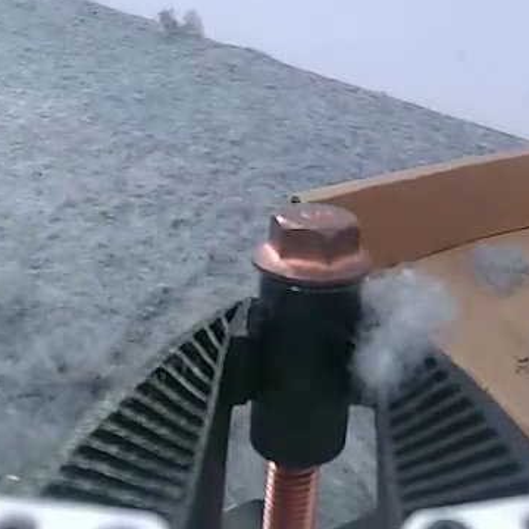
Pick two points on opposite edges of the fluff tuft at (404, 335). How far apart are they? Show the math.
Actual size ≈ 1.3 cm
Endpoints: (359, 329), (434, 339)
Size in the image = √((434 − 359)² + (339 − 329)²) = 76 px
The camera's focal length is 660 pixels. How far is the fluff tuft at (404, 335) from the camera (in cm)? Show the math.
Depth = focal length × actual size ÷ size in the image = 660 × 1.3 ÷ 76 = 11.3 cm
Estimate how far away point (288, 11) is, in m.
0.464
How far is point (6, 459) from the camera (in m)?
0.168
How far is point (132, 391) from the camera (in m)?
0.092
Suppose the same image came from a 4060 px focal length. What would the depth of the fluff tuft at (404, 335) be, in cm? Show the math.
Depth = focal length × actual size ÷ size in the image = 4060 × 1.3 ÷ 76 = 69.4 cm
